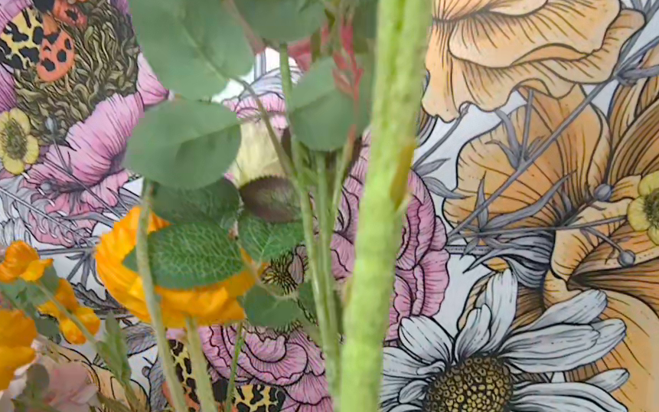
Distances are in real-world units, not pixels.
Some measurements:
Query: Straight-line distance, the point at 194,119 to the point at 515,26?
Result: 15.3 inches
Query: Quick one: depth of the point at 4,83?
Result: 24.1 inches
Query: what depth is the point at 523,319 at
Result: 20.1 inches
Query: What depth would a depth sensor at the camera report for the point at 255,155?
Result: 8.6 inches
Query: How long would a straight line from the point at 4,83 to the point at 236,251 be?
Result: 21.2 inches
